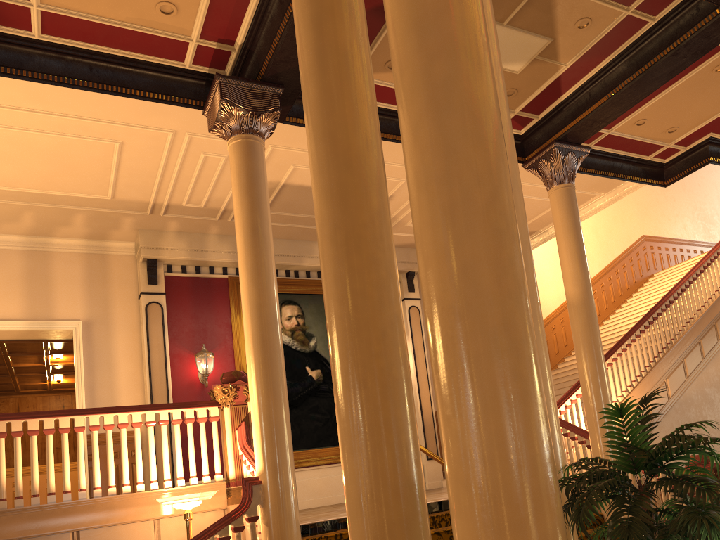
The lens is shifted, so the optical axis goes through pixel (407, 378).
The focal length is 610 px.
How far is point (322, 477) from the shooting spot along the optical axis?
10859 millimetres

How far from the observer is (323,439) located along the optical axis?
11.0 metres

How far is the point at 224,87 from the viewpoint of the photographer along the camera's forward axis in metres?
5.83

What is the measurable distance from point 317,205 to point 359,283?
45 cm

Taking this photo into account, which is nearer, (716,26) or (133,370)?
(716,26)

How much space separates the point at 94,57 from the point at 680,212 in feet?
54.1

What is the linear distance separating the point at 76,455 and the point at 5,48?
10526mm

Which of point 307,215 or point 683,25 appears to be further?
point 307,215

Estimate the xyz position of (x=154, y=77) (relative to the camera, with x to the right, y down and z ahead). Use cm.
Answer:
(-256, -299, 606)

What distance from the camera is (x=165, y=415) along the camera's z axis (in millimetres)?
6411

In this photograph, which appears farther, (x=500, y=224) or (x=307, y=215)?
(x=307, y=215)

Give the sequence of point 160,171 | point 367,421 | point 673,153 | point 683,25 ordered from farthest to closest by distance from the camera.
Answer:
point 673,153 → point 160,171 → point 683,25 → point 367,421

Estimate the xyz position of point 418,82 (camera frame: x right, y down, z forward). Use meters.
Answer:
(0.02, -0.98, 2.01)

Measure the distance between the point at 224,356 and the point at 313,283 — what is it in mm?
2188

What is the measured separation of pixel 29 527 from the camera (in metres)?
5.64

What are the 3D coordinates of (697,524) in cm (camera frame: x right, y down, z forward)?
(88, 44, 184)

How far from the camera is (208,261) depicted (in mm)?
10373

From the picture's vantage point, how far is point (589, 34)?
254 inches

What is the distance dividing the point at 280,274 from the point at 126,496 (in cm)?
606

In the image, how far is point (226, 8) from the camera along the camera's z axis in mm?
5435

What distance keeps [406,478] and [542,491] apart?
2.74 ft

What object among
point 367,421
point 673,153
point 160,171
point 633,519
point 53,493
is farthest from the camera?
point 673,153

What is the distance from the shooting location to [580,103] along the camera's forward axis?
751 centimetres
